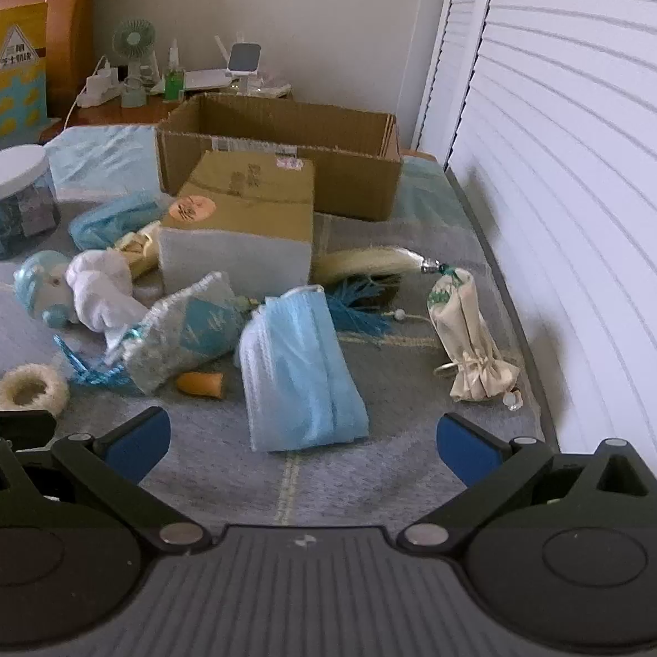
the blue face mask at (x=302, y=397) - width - 5.2 centimetres
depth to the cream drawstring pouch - 21.8 centimetres
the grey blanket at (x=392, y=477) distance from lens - 19.6 centimetres
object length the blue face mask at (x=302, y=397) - 8.5 centimetres
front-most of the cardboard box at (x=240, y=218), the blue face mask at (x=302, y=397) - The blue face mask
